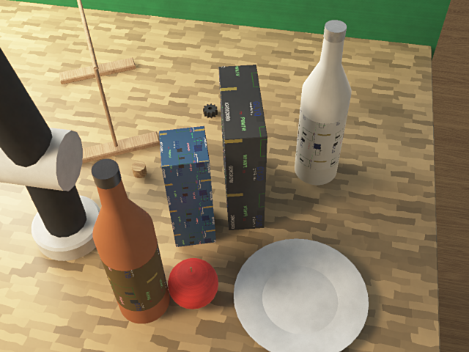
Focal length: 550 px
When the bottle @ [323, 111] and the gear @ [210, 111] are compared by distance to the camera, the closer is the bottle.
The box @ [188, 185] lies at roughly 0.78 m from the camera.
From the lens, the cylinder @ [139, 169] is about 0.97 m away.
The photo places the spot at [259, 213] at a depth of 0.88 m.
